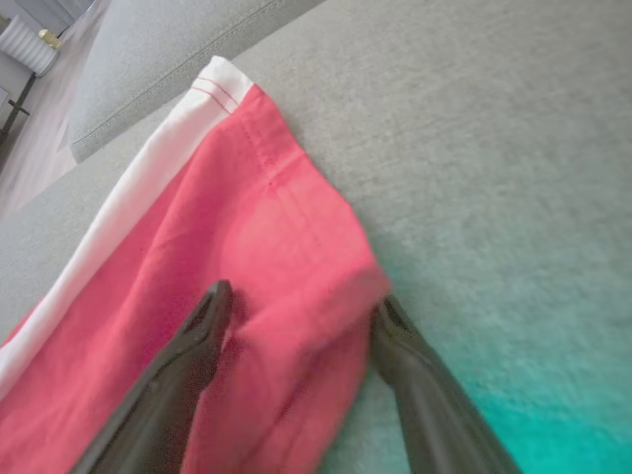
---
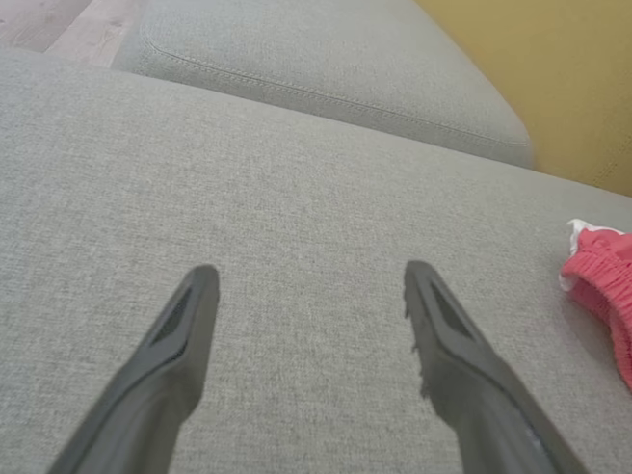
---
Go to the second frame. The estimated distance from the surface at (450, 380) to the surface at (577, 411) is 176 millimetres.
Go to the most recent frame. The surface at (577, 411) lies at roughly 215 millimetres from the camera.
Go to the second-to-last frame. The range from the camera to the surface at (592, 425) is 64 millimetres.
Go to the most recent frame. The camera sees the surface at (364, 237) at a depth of 265 millimetres.
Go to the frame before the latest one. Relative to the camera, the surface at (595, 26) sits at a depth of 107 millimetres.
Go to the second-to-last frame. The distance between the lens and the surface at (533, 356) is 73 millimetres.
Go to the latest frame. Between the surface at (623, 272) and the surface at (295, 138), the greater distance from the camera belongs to the surface at (295, 138).
